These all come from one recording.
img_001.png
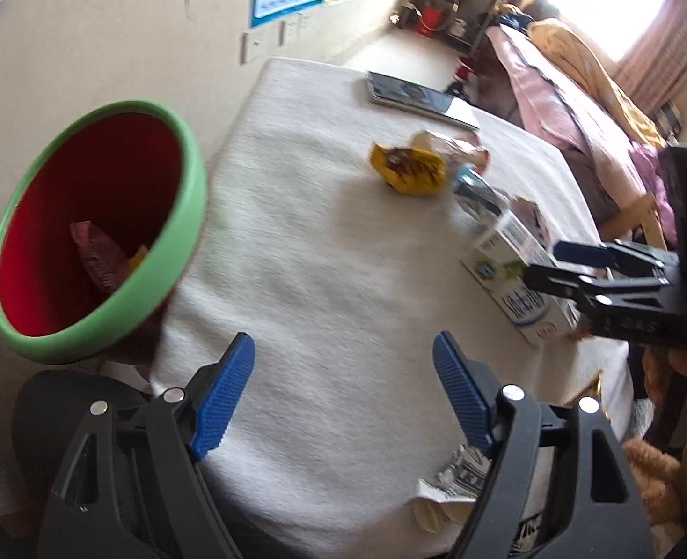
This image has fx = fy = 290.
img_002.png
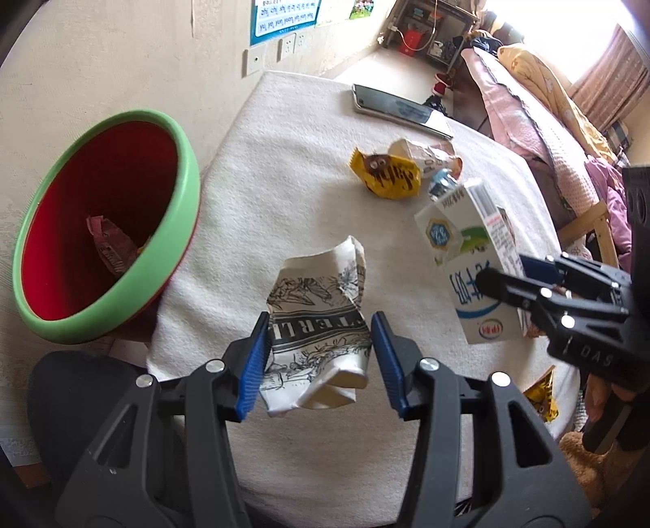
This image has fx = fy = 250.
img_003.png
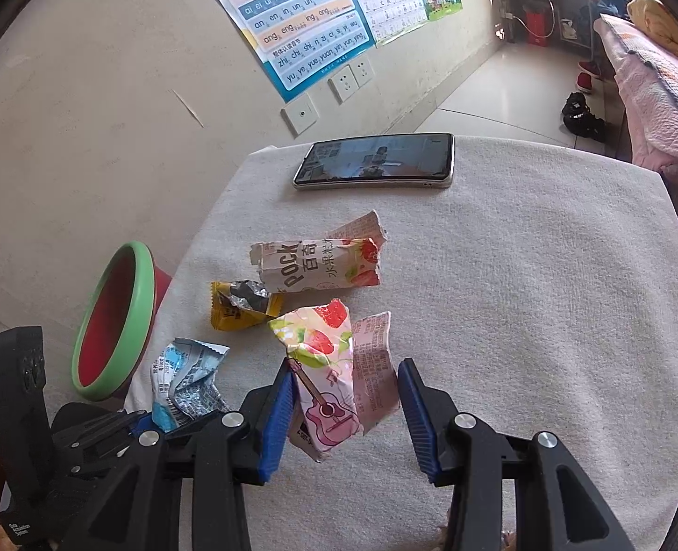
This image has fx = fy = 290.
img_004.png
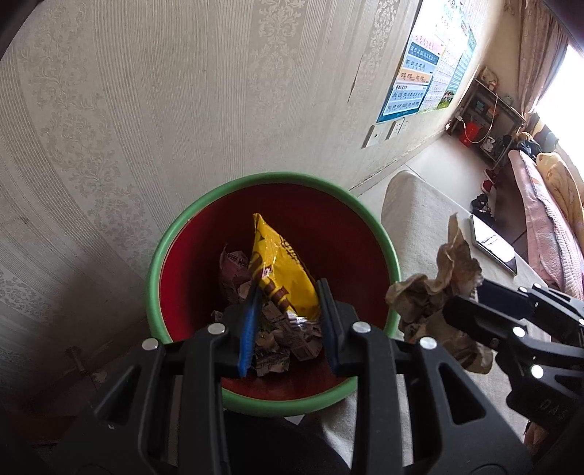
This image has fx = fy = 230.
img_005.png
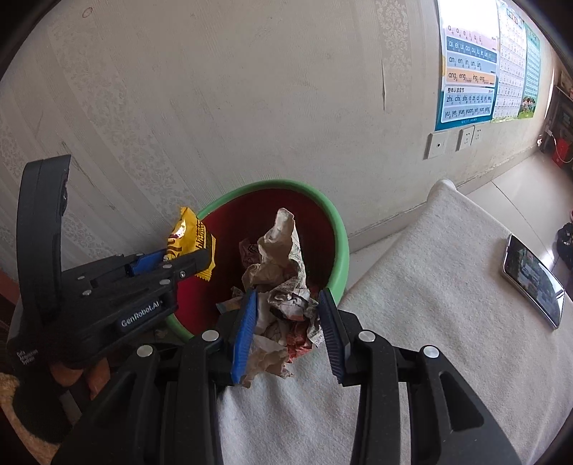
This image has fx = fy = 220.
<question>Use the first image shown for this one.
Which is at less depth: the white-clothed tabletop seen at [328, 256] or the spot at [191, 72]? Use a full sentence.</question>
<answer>Of the white-clothed tabletop seen at [328, 256] and the spot at [191, 72], the shallower in depth is the white-clothed tabletop seen at [328, 256].</answer>
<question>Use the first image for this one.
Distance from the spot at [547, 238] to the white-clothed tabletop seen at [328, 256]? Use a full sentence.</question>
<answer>The straight-line distance between the white-clothed tabletop seen at [328, 256] and the spot at [547, 238] is 8.3 inches.</answer>
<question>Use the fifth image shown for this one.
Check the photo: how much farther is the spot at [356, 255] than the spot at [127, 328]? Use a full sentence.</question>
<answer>The extra depth of the spot at [356, 255] over the spot at [127, 328] is 26.0 inches.</answer>
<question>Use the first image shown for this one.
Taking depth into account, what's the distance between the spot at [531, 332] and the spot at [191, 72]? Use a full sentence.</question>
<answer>The direct distance between the spot at [531, 332] and the spot at [191, 72] works out to 26.3 inches.</answer>
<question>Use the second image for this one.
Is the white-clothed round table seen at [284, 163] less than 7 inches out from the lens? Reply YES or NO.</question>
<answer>NO</answer>
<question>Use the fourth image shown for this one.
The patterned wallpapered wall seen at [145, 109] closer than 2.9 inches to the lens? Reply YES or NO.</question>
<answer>NO</answer>
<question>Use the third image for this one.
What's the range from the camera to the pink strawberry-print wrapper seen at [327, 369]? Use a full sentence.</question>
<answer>The z-distance from the camera to the pink strawberry-print wrapper seen at [327, 369] is 4.3 inches.</answer>
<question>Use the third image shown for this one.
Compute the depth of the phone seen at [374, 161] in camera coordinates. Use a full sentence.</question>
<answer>The photo places the phone seen at [374, 161] at a depth of 10.3 inches.</answer>
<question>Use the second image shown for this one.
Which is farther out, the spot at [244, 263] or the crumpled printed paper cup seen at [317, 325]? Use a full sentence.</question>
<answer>Of the spot at [244, 263] and the crumpled printed paper cup seen at [317, 325], the more remote from the camera is the spot at [244, 263].</answer>
